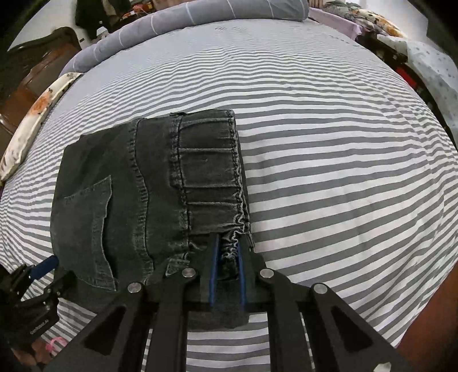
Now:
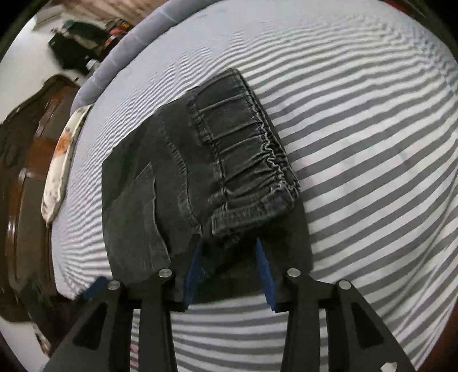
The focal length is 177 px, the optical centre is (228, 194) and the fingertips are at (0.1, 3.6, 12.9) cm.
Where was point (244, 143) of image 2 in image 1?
[217, 205]
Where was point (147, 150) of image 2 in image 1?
[111, 160]
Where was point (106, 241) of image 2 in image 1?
[52, 234]
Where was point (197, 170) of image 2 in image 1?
[160, 209]
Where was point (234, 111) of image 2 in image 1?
[216, 165]
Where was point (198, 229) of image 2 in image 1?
[150, 264]
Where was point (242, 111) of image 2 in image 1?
[224, 169]
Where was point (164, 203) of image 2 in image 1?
[116, 226]
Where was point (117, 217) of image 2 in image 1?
[65, 217]
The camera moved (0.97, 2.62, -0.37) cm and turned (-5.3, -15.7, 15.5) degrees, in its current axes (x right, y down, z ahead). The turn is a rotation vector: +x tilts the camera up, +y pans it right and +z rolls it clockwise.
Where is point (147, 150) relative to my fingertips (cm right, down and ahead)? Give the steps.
Same point in image 1: (111, 160)
Lens distortion: too large to triangulate
Depth by eye ≈ 18.1 cm
Right of the camera ≈ -9.2 cm
Down from the camera ≈ -5.0 cm
From the fingertips = (right, down, depth) - fingertips = (-9.2, -5.0, 18.1) - (0.1, 3.6, 12.9) = (-9.3, -8.6, 5.2) cm
Would the fingertips close on that exact spot? no
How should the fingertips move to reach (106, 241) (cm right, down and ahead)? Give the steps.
Same point in image 1: (52, 234)
Lens distortion: too large to triangulate
Depth by eye ≈ 21.7 cm
Right of the camera ≈ -18.7 cm
Down from the camera ≈ 7.2 cm
From the fingertips = (right, down, depth) - fingertips = (-18.7, 7.2, 21.7) - (0.1, 3.6, 12.9) = (-18.8, 3.6, 8.8) cm
Would the fingertips close on that exact spot? no
